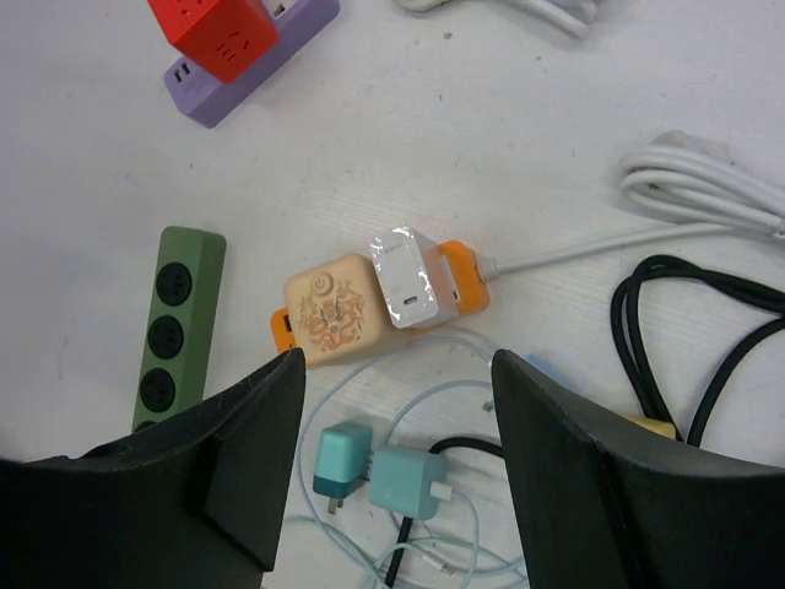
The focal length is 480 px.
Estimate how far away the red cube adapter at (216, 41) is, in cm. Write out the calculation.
Real size: about 7.6 cm
Edge pixels: (169, 41), (275, 41)
Size in the image = 275 - 169 = 106 px
Depth = focal length * real size / size in the image = 480 * 7.6 / 106 = 34.4 cm
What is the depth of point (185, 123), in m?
0.44
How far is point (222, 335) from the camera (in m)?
0.41
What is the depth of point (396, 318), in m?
0.27
